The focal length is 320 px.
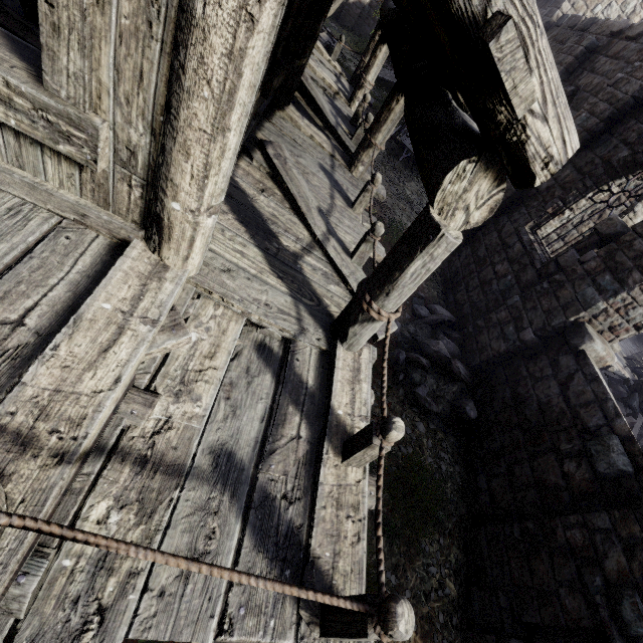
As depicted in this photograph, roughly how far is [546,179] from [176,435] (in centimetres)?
320

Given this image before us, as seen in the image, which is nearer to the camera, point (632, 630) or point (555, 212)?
point (632, 630)

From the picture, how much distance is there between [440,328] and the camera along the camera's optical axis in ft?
30.5

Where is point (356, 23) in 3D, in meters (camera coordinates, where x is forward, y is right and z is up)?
(25.83, 2.78, 23.93)

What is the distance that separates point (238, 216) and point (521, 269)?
7926mm

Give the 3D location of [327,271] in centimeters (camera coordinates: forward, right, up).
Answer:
(443, 8, 69)

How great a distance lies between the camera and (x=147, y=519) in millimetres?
2078

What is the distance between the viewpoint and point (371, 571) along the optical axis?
4.80 meters

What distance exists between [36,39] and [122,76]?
279 cm

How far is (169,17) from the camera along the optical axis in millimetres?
1687

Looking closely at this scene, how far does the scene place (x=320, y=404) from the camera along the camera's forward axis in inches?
127

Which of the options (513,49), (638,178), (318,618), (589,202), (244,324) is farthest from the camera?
(589,202)

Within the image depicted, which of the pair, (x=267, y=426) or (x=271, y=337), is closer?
(x=267, y=426)

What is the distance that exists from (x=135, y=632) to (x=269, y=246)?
11.3 ft

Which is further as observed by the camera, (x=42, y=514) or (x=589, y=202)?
(x=589, y=202)

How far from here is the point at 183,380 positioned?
2652 millimetres

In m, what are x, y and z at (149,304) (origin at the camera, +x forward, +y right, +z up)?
(2.53, -1.36, 0.13)

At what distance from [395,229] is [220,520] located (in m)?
9.67

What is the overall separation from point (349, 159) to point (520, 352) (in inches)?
228

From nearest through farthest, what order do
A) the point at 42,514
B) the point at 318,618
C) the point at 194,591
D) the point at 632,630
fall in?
the point at 42,514 < the point at 194,591 < the point at 318,618 < the point at 632,630

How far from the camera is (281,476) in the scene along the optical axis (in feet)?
8.66

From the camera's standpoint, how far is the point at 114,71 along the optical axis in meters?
1.89

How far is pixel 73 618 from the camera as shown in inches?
67.2
